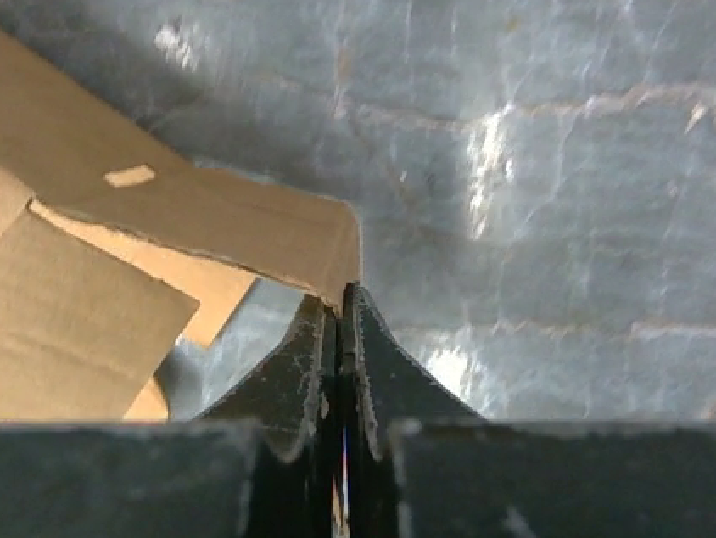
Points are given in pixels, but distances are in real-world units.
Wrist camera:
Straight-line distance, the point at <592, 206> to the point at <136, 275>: 0.137 metres.
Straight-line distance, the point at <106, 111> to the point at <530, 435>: 0.180 metres.
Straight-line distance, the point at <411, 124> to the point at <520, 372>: 0.086 metres.
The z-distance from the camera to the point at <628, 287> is 0.205 metres.
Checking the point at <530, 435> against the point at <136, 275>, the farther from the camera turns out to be the point at <136, 275>.
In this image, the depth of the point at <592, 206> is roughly 0.199 metres.
